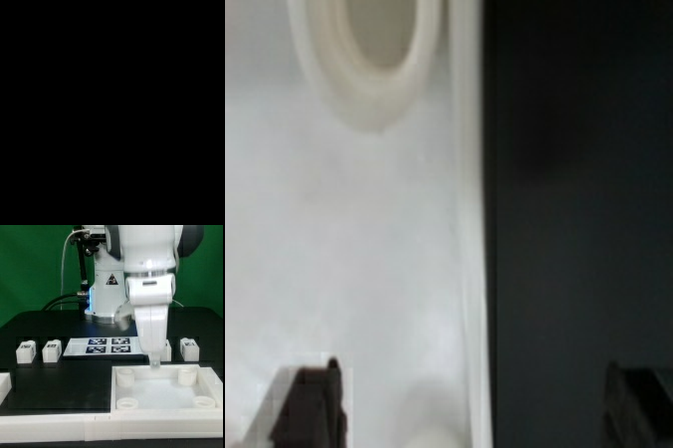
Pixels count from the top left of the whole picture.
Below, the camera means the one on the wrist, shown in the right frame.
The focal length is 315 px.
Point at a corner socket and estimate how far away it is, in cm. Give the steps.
Location: (369, 50)
Edges: (301, 65), (432, 65)
Apparent span = 432 - 301 = 131 px
Real span ≈ 4.4 cm
Distance from the camera = focal length * real span / apparent span = 315 * 4.4 / 131 = 10.6 cm
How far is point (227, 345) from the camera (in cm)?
13.6
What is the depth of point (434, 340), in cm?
14.0
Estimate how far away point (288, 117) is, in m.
0.12
